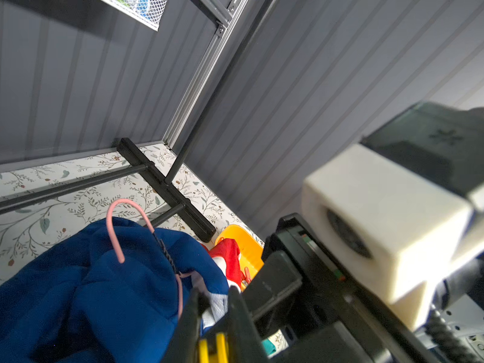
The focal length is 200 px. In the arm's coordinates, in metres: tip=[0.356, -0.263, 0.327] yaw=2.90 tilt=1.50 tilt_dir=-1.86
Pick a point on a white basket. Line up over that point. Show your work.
White basket: at (149, 15)
Where the gripper would land: (212, 296)
Gap right in the picture ≈ -0.153 m
Gap up in the picture ≈ 0.351 m
Picture right, in the arm's axes = (cos(yaw), sin(yaw)) = (cos(2.90), sin(2.90)) = (-0.971, 0.239)
Picture up, in the arm's axes = (-sin(yaw), cos(yaw)) = (-0.239, -0.971)
Move = gap right × picture right + gap up × picture up = -0.153 × (-0.971, 0.239) + 0.351 × (-0.239, -0.971) = (0.065, -0.377) m
New position = tip + move = (0.356, -0.263) + (0.065, -0.377) = (0.421, -0.640) m
Length of the move = √(0.065² + (-0.377)²) = 0.383 m
Already lined up (within 0.02 m)? 0.383 ≥ 0.02, so no
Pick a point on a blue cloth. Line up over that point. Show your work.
Blue cloth: at (80, 308)
Where the gripper would land: (212, 296)
Gap right in the picture ≈ -0.053 m
Gap up in the picture ≈ 0.031 m, after correcting for the viewing angle (in raw pixels, the point is below the landing spot)
Picture right, in the arm's axes = (cos(yaw), sin(yaw)) = (cos(2.90), sin(2.90)) = (-0.971, 0.239)
Picture up, in the arm's axes = (-sin(yaw), cos(yaw)) = (-0.239, -0.971)
Move = gap right × picture right + gap up × picture up = -0.053 × (-0.971, 0.239) + 0.031 × (-0.239, -0.971) = (0.044, -0.043) m
New position = tip + move = (0.356, -0.263) + (0.044, -0.043) = (0.400, -0.306) m
Length of the move = √(0.044² + (-0.043)²) = 0.062 m
Already lined up (within 0.02 m)? 0.062 ≥ 0.02, so no
